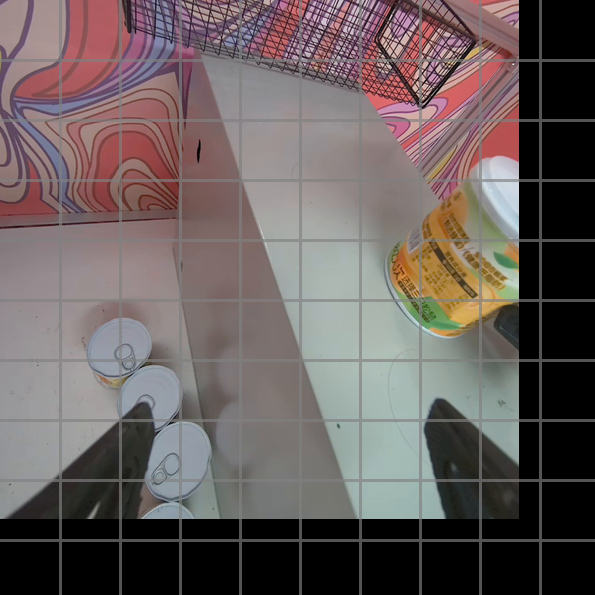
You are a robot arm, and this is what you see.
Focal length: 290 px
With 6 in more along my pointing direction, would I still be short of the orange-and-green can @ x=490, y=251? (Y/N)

N

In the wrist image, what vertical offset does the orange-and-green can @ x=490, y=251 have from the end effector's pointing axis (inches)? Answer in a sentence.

Looking through the wrist camera, the vertical separation between the gripper's forward line and the orange-and-green can @ x=490, y=251 is 0.8 in up.

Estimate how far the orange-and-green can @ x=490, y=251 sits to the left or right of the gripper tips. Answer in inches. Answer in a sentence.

The lateral shift required before the jaws line up with the orange-and-green can @ x=490, y=251 is 4.2 in to the right.

